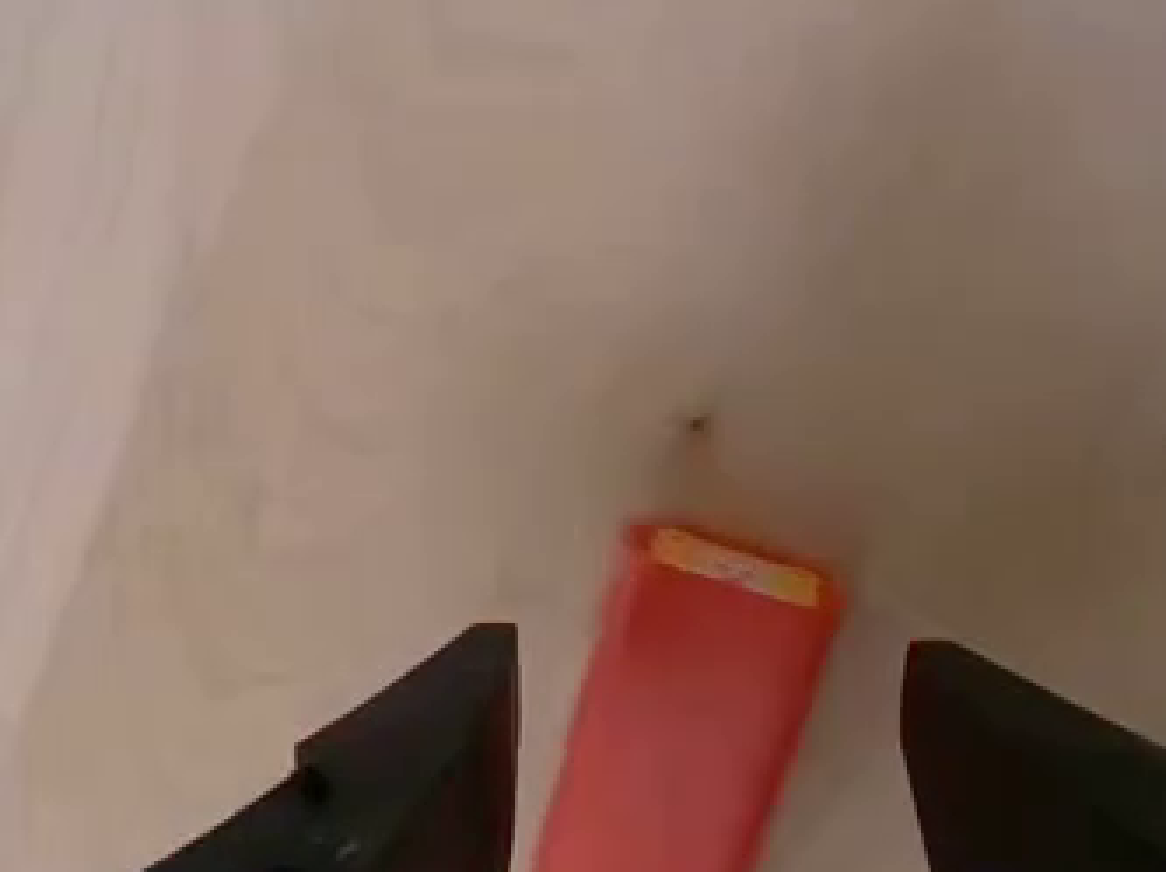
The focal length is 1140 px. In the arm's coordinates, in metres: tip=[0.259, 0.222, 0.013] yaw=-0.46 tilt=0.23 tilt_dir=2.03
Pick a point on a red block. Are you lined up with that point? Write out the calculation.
Red block: pixel (681, 796)
Where the gripper would land: (755, 652)
Error right in the image ≈ -0.008 m
Error up in the image ≈ -0.016 m
Image right, in the arm's axes = (cos(yaw), sin(yaw)) = (cos(-0.46), sin(-0.46)) = (0.896, -0.444)
Image up, in the arm's axes = (-sin(yaw), cos(yaw)) = (0.444, 0.896)
Move = error right × image right + error up × image up = -0.008 × (0.896, -0.444) + (-0.016) × (0.444, 0.896) = (-0.014, -0.011) m
Target = tip + move = (0.259, 0.222) + (-0.014, -0.011) = (0.245, 0.211) m
Length of the move = √((-0.014)² + (-0.011)²) = 0.018 m
Lined up (within 0.02 m)? 0.018 < 0.02, so yes
